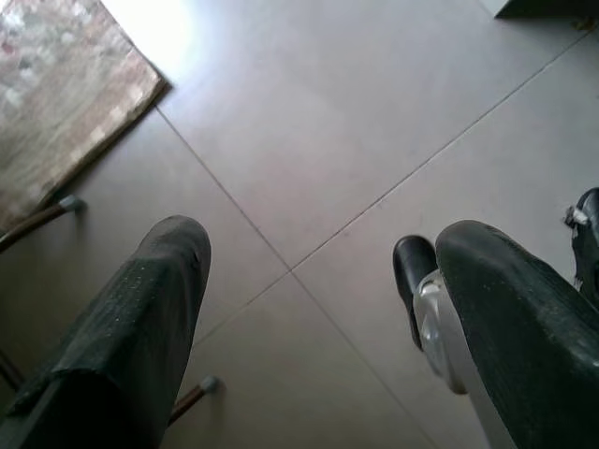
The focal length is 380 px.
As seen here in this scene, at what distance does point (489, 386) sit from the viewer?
0.079 m

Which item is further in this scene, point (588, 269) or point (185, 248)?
point (588, 269)

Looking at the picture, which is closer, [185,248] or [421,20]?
[185,248]

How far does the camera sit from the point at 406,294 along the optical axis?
1.963 ft

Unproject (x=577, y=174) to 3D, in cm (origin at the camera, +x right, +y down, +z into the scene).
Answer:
(43.4, -8.1, 58.6)

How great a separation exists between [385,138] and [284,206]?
204mm

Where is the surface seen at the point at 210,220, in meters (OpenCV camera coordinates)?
(-0.164, -0.010, 0.673)

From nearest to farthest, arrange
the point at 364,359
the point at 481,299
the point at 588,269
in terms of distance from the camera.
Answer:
the point at 481,299
the point at 588,269
the point at 364,359

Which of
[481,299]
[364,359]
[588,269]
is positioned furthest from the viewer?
[364,359]

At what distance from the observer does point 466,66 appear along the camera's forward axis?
0.591 m

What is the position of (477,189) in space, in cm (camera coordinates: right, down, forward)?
(28.7, -5.9, 61.0)

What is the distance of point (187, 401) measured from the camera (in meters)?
0.662

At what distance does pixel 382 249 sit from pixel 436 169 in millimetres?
159

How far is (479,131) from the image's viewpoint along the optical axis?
23.64 inches

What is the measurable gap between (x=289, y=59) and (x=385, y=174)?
9.79 inches

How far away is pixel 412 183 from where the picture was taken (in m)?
0.623

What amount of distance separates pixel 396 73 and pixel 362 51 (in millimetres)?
65

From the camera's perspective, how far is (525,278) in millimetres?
69

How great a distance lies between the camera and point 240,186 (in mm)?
658

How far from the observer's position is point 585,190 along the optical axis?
1.923ft

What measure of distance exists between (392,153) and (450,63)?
0.167 metres

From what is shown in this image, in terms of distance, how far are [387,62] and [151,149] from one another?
432mm
